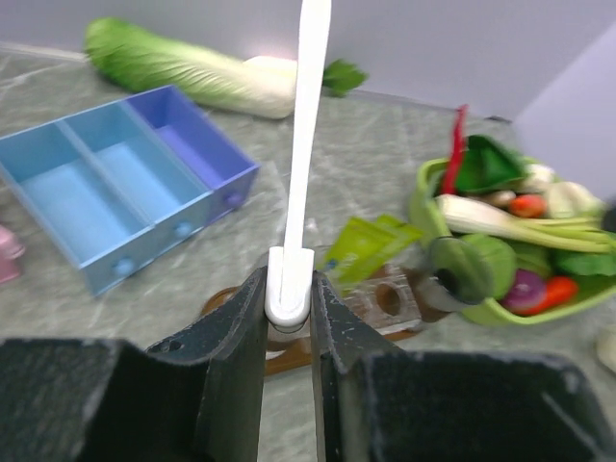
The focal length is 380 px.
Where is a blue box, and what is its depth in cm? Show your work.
Pixel: (75, 187)
Edges: (90, 110), (176, 243)
Apparent size = sqrt((176 - 90)^2 + (243 - 110)^2) = 158 px
Actual size: about 18.1 cm
Depth = focal length * actual size / apparent size = 380 * 18.1 / 158 = 43.5 cm
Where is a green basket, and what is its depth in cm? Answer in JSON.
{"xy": [595, 289], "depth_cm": 59.4}
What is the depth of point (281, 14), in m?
0.603
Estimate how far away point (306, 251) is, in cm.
13.3
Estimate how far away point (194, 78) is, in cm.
53.6
